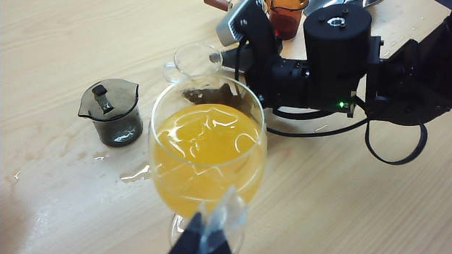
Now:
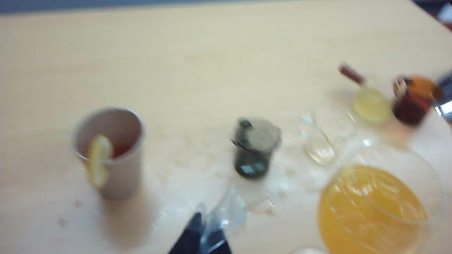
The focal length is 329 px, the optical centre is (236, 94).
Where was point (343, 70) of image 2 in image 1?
[207, 0]
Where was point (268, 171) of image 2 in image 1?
[143, 131]
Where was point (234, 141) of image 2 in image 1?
[82, 115]
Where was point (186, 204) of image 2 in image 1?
[48, 200]
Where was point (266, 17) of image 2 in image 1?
out of view
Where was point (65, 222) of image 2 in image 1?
out of view
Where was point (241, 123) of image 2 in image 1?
[94, 90]
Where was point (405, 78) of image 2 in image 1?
out of view
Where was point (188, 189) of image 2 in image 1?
[47, 182]
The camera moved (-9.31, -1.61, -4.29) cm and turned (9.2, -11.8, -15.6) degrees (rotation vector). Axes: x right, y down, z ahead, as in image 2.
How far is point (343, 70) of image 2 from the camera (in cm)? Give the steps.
Match in image 1: (207, 0)
Lens distortion: small
Without the rotation = (207, 0) rotated by (-9.2, 11.8, 15.6) degrees = (293, 59)
Shift in x = 293 - 343 = -50 px
Pixels from centre = 293 - 236 = 57 px
Depth = (focal length * move right - pixels from centre * move ahead) / shift = (329 * (-9.31) - 57 * (-4.29)) / (-50) = (-3062.99 - (-244.53)) / (-50) = -2818.46 / (-50) = 56.4 cm
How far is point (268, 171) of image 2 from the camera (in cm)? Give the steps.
Match in image 1: (143, 131)
Lens distortion: small
Without the rotation = (143, 131) rotated by (-9.2, 11.8, 15.6) degrees = (198, 166)
Shift in x = 198 - 268 = -70 px
Pixels from centre = 198 - 236 = -38 px
Depth = (focal length * move right - pixels from centre * move ahead) / shift = (329 * (-9.31) - (-38) * (-4.29)) / (-70) = (-3062.99 - 163.02) / (-70) = -3226.01 / (-70) = 46.1 cm
